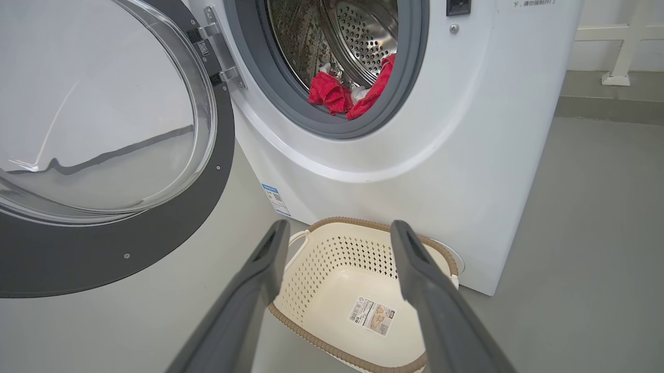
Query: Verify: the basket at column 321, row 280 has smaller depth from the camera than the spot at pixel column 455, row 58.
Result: No
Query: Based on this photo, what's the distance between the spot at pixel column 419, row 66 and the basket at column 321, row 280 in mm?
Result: About 451 millimetres
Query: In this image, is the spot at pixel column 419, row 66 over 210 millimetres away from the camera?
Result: Yes
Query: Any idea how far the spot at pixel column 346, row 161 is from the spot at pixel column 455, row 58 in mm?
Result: About 242 millimetres
